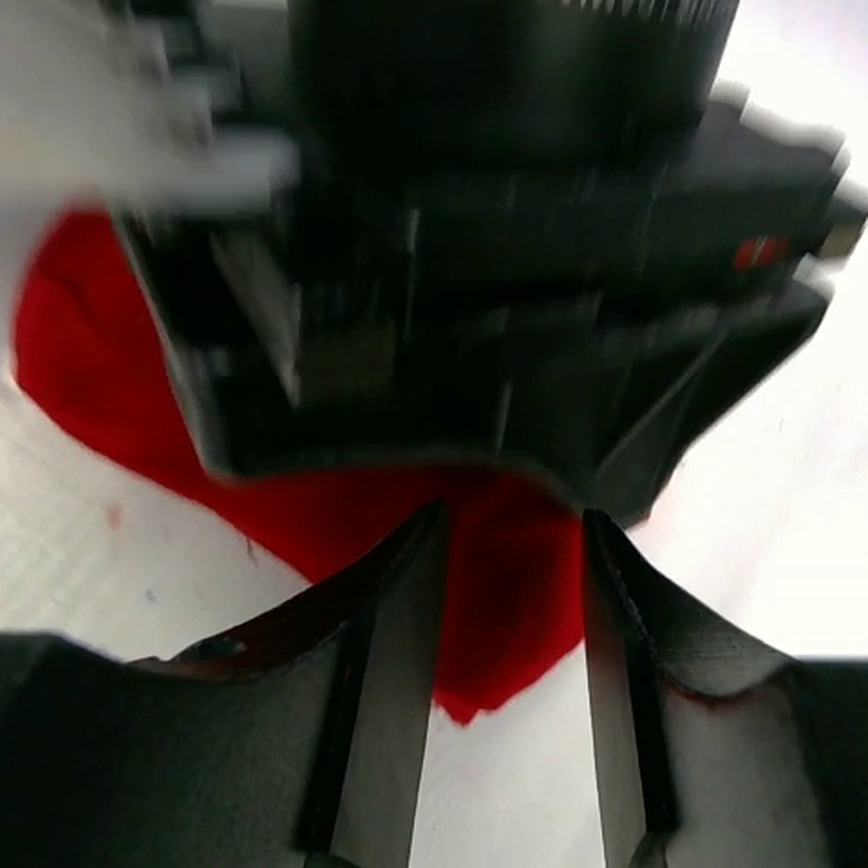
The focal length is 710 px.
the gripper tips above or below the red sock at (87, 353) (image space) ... Below.
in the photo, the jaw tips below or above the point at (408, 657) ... Above.
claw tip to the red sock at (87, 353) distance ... 0.090 metres.
